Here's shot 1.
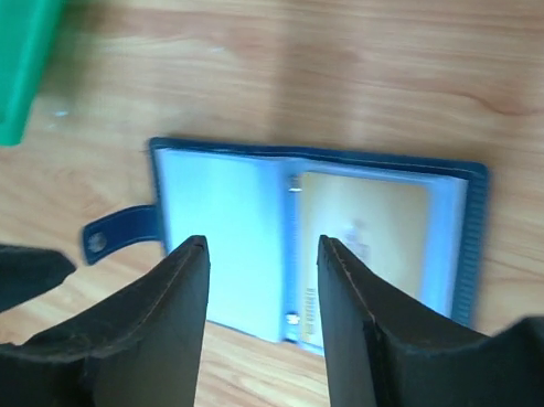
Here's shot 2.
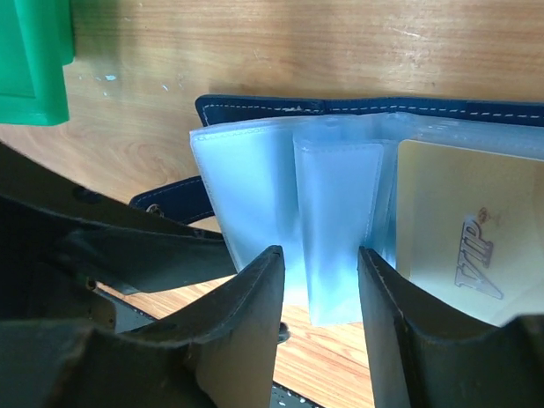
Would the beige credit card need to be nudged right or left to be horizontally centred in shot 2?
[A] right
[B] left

[B]

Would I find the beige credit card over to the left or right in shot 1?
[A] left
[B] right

[B]

